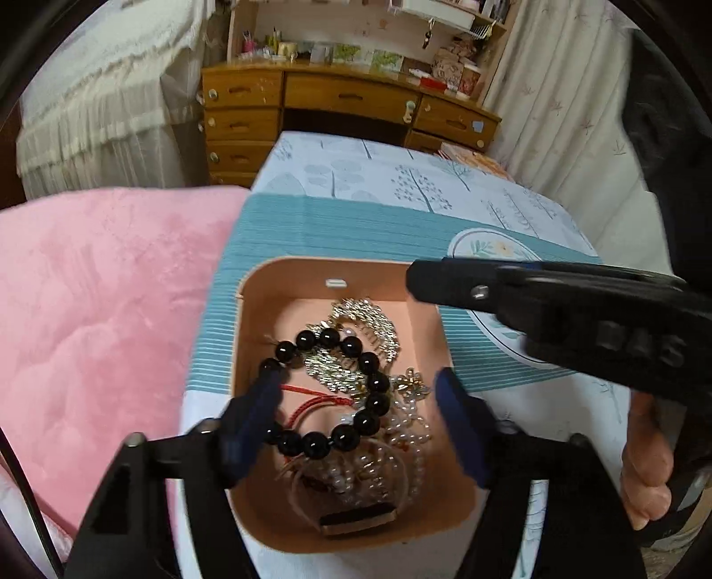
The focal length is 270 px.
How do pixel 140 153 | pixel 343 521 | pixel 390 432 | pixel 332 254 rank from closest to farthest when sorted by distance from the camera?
pixel 343 521 < pixel 390 432 < pixel 332 254 < pixel 140 153

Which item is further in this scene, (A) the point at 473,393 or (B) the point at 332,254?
(B) the point at 332,254

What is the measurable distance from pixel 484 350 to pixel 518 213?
317 millimetres

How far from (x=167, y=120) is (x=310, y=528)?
1224mm

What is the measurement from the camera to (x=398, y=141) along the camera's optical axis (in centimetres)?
93.7

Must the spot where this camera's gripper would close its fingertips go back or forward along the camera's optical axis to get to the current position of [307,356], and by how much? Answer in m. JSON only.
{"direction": "forward", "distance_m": 0.048}

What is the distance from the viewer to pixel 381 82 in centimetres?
73.2

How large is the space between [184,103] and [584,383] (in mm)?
1386

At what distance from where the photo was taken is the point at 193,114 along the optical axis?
77.8cm

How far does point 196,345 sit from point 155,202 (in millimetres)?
454

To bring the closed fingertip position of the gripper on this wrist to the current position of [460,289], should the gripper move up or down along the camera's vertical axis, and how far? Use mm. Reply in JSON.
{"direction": "up", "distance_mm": 39}

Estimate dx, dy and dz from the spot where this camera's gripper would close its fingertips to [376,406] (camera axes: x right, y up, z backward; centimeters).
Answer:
(1.2, -2.3, -1.3)

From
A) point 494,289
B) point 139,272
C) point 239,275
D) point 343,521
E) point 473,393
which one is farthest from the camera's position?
point 139,272

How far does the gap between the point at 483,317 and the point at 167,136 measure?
1195 millimetres

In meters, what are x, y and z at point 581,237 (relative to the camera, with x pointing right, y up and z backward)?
(0.506, 0.145, -0.440)

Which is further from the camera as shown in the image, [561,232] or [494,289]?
[561,232]

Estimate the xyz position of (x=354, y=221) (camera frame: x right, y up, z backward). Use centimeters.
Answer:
(0.0, 8.7, -28.8)

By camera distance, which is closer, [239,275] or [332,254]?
[239,275]

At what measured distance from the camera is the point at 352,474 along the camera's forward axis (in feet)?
0.456

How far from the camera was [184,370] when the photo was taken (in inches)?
11.16

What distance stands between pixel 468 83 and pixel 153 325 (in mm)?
1357

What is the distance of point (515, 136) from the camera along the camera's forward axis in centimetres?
77.6

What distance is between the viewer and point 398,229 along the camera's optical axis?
0.294 m

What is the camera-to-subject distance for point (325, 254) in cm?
25.3

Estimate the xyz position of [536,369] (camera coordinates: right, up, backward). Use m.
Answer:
(0.179, -0.065, -0.220)

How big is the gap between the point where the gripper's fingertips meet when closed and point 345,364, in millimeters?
46

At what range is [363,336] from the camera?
203 mm
